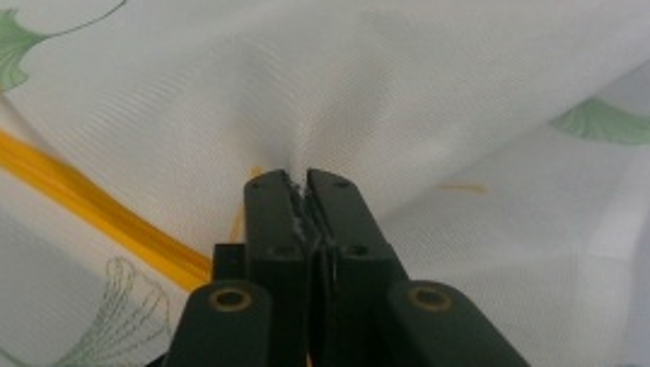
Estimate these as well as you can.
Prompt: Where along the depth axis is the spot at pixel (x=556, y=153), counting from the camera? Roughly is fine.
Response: Looks like 0.20 m.

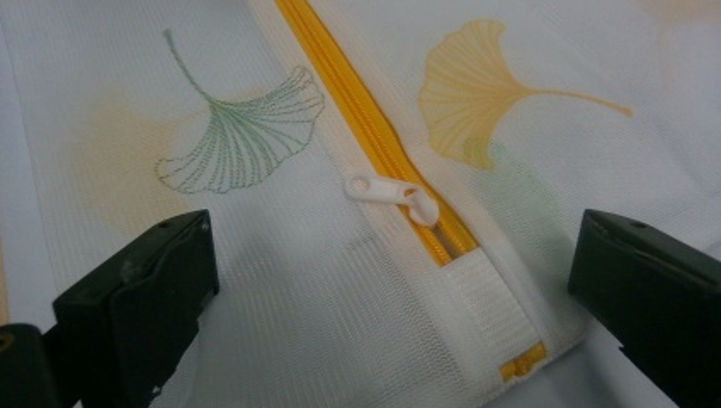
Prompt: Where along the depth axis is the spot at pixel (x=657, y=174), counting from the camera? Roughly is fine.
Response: Looks like 0.11 m.

